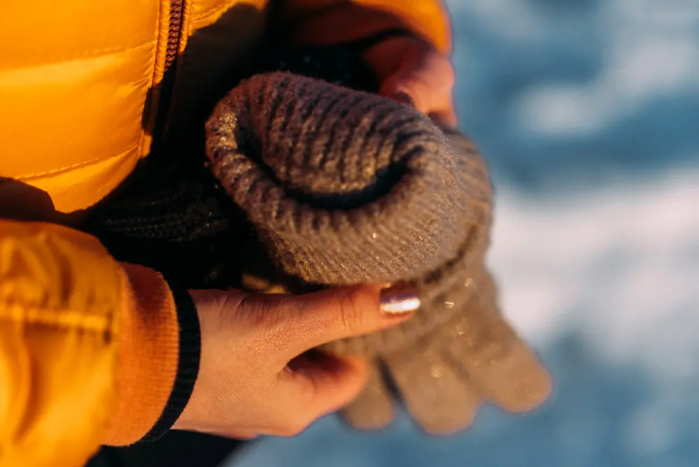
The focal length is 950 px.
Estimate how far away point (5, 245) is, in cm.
40.1
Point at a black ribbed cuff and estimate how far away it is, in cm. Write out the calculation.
Pixel: (183, 364)
Edge pixels: (161, 437), (187, 291)
Size in pixels = √((187 - 161)² + (437 - 291)²) = 148 px
Real size ≈ 7.0 cm
Distance from the camera = focal length · real size / size in pixels = 950 · 7.0 / 148 = 44.9 cm
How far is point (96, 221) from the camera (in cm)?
48.1
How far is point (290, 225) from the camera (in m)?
0.410
